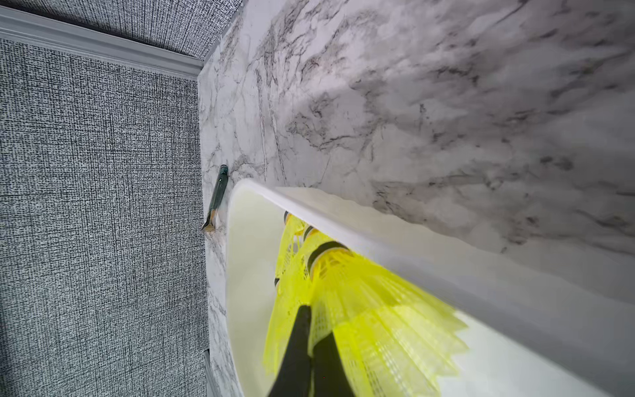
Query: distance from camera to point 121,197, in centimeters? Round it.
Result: 51 cm from the camera.
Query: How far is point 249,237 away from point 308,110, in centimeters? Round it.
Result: About 11 cm apart.
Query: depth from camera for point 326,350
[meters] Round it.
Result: About 0.07 m from the camera.
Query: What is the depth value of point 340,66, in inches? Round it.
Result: About 6 in from the camera.
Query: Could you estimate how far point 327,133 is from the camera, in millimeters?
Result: Approximately 176 mm.
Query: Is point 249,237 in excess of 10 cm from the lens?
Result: yep
